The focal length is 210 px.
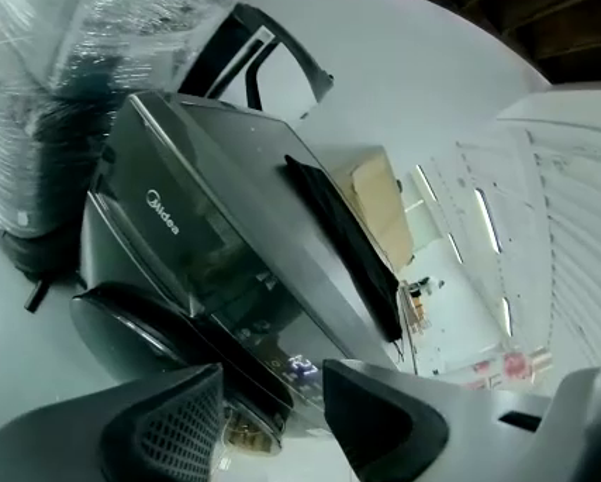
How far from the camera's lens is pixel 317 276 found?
217 mm

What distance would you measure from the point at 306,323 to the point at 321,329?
1.5 centimetres

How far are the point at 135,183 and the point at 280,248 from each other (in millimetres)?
152

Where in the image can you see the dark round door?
(137, 324)

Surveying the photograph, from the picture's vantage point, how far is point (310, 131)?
4.336ft

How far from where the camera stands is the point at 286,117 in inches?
38.26

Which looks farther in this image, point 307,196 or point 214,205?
point 307,196

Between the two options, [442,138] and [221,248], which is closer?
[221,248]

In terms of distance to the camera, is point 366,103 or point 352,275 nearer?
point 352,275

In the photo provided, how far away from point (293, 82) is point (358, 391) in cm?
107.0

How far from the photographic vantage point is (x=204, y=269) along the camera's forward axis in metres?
0.180

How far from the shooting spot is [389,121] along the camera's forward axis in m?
1.272

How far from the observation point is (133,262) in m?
0.201

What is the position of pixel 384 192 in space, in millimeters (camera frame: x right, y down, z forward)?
(390, -226, 966)

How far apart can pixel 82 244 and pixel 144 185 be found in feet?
0.664

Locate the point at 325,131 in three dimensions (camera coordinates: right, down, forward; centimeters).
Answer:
(17.3, -70.2, 132.0)

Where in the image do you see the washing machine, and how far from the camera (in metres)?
(237, 244), 0.165 metres

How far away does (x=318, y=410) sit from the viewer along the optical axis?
0.808 ft

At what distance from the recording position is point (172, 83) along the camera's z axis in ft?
1.552
